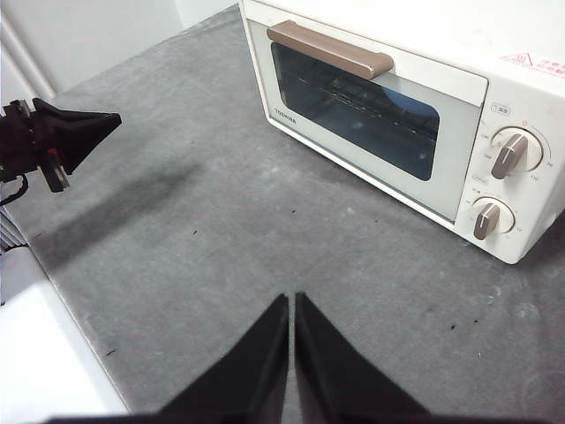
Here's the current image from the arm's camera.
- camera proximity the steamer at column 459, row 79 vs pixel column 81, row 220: The steamer at column 459, row 79.
